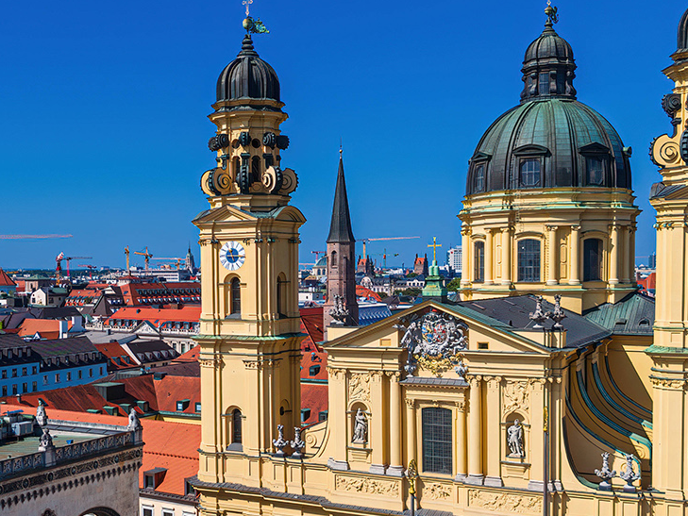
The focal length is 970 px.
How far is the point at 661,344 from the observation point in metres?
43.3

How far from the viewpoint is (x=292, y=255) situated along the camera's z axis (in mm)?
54690

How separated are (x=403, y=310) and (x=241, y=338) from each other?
9.50m

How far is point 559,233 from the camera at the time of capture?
56.8 meters

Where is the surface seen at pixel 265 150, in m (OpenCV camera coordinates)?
(-4.29, -5.80, 52.89)

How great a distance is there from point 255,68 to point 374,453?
2143 cm

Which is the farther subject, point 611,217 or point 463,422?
point 611,217

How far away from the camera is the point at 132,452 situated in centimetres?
4431

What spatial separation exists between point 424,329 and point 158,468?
22.2m

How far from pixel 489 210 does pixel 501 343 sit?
14684 mm

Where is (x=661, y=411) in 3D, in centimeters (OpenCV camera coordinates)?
(1369, 674, 4341)

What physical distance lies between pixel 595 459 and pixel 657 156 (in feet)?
46.0

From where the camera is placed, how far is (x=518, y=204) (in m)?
57.5

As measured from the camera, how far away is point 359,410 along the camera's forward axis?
48.6m

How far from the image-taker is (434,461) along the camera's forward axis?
47310 millimetres

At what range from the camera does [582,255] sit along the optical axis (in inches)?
2244

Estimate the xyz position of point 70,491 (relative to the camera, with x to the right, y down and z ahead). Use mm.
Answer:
(-11938, 10187, 40878)

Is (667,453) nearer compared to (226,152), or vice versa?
(667,453)

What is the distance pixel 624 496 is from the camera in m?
43.4

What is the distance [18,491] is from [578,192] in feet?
114
